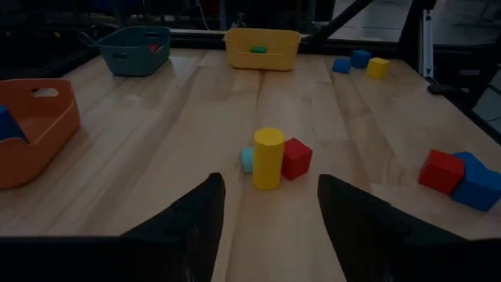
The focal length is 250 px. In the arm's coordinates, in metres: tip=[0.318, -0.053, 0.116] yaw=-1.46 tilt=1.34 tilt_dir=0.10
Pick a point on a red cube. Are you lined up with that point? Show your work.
Red cube: at (297, 157)
Where the gripper would land if it went straight down: below the image
Offset right in the image ≈ 0.038 m
Offset up in the image ≈ 0.127 m
Image right, in the arm's axes = (cos(yaw), sin(yaw)) = (cos(-1.46), sin(-1.46)) = (0.111, -0.994)
Image up, in the arm's axes = (-sin(yaw), cos(yaw)) = (0.994, 0.111)
Move = offset right × image right + offset up × image up = 0.038 × (0.111, -0.994) + 0.127 × (0.994, 0.111) = (0.130, -0.024) m
Target = tip + move = (0.318, -0.053) + (0.130, -0.024) = (0.448, -0.077) m
Distance to move = √(0.130² + (-0.024)²) = 0.132 m
Lined up (within 0.02 m)? 0.132 ≥ 0.02, so no
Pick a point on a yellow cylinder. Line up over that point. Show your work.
Yellow cylinder: at (268, 157)
Where the gripper would land if it went straight down: below the image
Offset right in the image ≈ 0.007 m
Offset up in the image ≈ 0.109 m
Image right, in the arm's axes = (cos(yaw), sin(yaw)) = (cos(-1.46), sin(-1.46)) = (0.111, -0.994)
Image up, in the arm's axes = (-sin(yaw), cos(yaw)) = (0.994, 0.111)
Move = offset right × image right + offset up × image up = 0.007 × (0.111, -0.994) + 0.109 × (0.994, 0.111) = (0.109, 0.005) m
Target = tip + move = (0.318, -0.053) + (0.109, 0.005) = (0.427, -0.048) m
Distance to move = √(0.109² + 0.005²) = 0.109 m
Lined up before the move (within 0.02 m)? 0.109 ≥ 0.02, so no
